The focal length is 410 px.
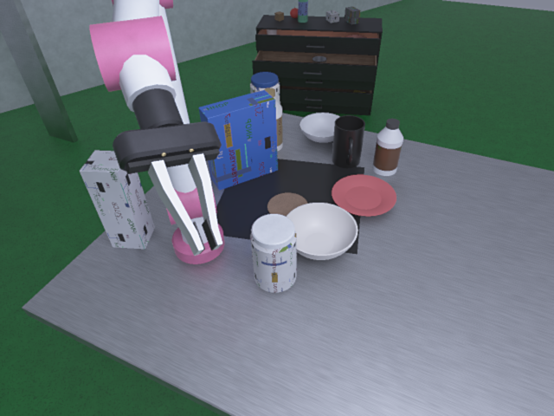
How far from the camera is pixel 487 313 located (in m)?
0.729

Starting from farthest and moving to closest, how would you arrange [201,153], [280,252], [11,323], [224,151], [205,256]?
[11,323] > [224,151] > [205,256] > [280,252] > [201,153]

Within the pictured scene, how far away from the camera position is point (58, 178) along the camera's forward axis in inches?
90.35

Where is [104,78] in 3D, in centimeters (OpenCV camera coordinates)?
(-21.0, -15.7, 49.6)

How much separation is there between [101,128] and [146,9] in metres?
2.375

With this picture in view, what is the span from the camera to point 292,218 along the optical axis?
0.866 meters

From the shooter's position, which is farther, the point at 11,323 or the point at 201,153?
the point at 11,323

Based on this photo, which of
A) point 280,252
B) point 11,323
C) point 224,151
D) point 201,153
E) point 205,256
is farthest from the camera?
point 11,323

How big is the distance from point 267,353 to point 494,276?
18.25 inches

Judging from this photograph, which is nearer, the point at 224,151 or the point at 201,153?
the point at 201,153

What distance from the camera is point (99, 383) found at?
1421 mm

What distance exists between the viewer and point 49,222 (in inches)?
80.06

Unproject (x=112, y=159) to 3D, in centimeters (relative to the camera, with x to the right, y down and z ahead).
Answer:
(-30.5, -8.9, 75.7)

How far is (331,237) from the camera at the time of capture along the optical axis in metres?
0.870

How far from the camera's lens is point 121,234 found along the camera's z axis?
0.840 metres

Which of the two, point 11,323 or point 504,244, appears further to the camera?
point 11,323

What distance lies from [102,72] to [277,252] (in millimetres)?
377

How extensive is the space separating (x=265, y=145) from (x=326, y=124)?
286mm

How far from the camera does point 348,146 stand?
1010 mm

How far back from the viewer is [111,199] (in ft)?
2.545

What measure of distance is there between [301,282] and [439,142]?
198.7 cm

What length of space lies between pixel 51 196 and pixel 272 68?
55.70 inches

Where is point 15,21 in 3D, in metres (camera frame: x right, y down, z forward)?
(-1.343, -0.957, 2.095)
